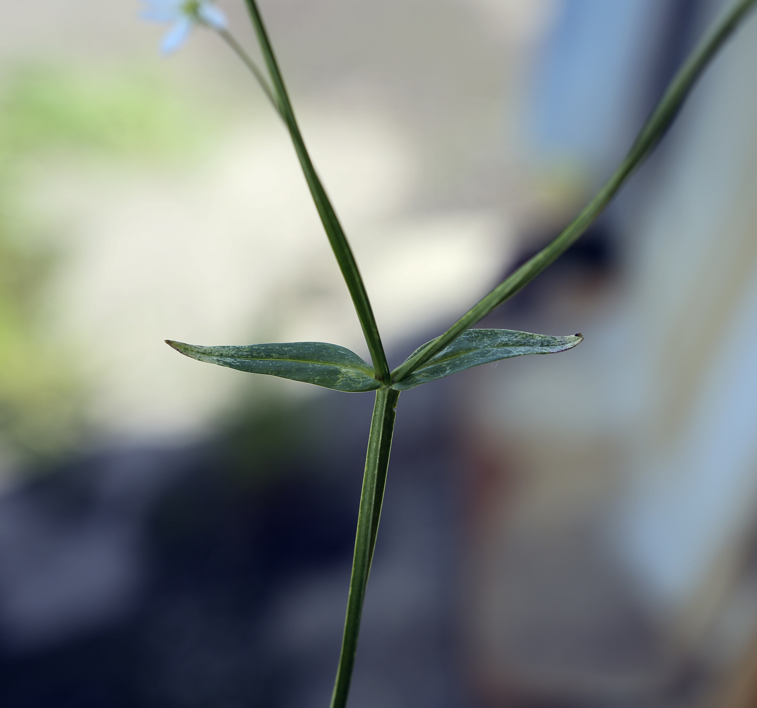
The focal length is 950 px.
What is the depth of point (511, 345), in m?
0.096
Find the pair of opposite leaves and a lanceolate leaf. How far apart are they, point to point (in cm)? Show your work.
Pair of opposite leaves: pixel (359, 371), depth ≈ 9.8 cm
Lanceolate leaf: pixel (291, 362), depth ≈ 9.7 cm
Gap in the image plane ≈ 0.7 cm
Depth gap = 9.8 − 9.7 = 0.1 cm
Straight-line distance = √(gap in the image plane² + depth gap²) = √(0.7² + 0.1²) = 0.7 cm
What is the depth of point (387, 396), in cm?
9.1
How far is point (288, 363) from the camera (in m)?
0.097
